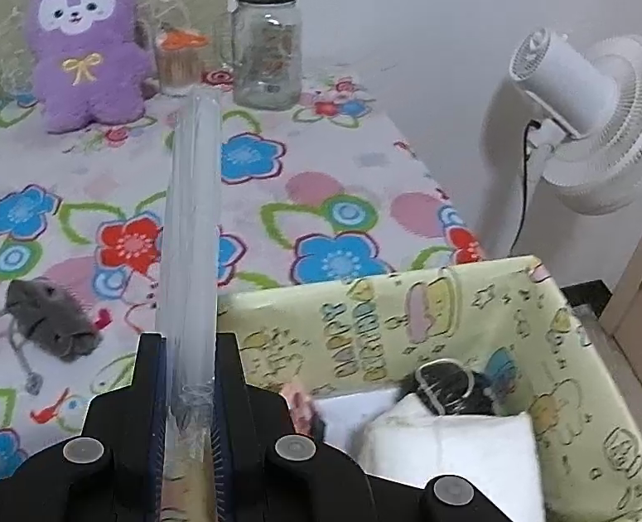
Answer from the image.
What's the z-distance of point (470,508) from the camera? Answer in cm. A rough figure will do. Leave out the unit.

7

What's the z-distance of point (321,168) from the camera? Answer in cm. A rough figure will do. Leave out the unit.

49

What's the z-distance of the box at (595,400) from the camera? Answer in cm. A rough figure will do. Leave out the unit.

21

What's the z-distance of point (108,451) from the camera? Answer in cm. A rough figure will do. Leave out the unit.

8

